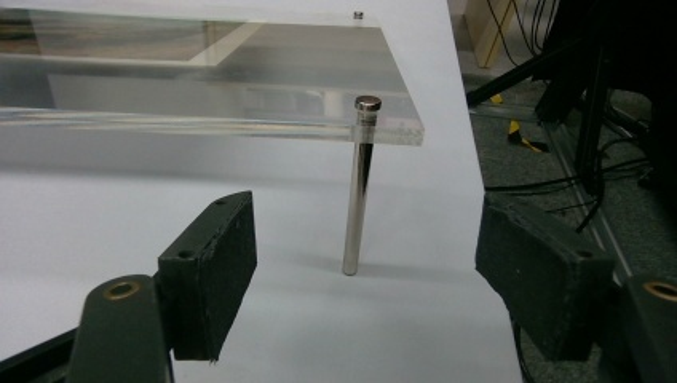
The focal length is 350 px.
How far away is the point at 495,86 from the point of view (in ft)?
3.923

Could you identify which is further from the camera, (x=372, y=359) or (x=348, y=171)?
(x=348, y=171)

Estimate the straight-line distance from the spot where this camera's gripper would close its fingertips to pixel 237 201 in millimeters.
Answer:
44

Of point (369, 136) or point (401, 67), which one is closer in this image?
point (369, 136)

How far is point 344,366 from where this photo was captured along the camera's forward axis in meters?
0.117

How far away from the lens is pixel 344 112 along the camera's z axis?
101 millimetres

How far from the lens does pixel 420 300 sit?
0.134 m

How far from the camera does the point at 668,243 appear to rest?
0.942 meters

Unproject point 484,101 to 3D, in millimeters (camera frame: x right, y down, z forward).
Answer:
(530, -325, 1250)

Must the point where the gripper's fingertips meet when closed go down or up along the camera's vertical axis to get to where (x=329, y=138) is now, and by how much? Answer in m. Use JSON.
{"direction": "up", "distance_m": 0.021}

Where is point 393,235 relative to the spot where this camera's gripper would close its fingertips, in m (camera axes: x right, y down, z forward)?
(0.016, 0.013, 0.042)

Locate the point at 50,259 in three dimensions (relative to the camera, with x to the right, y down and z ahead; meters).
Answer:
(-0.117, 0.028, 0.140)

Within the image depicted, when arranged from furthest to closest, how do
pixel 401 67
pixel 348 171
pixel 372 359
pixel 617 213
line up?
pixel 617 213 → pixel 401 67 → pixel 348 171 → pixel 372 359

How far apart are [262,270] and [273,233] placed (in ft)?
0.060

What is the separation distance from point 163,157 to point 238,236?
0.127 m

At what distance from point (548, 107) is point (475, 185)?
4.130ft

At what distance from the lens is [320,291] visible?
0.443 ft

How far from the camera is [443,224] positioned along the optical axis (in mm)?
160

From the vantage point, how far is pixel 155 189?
0.167 m

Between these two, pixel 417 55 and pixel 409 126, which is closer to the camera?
pixel 409 126

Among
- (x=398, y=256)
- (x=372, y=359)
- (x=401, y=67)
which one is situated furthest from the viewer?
(x=401, y=67)

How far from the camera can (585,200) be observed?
3.366ft

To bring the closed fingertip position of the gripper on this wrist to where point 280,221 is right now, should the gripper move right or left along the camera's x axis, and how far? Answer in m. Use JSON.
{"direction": "left", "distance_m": 0.035}

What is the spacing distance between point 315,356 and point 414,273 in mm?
51

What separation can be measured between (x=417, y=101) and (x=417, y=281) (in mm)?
131

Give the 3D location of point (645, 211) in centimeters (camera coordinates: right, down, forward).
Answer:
(90.8, 6.0, 101.6)

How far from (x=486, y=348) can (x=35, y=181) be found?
0.214 meters
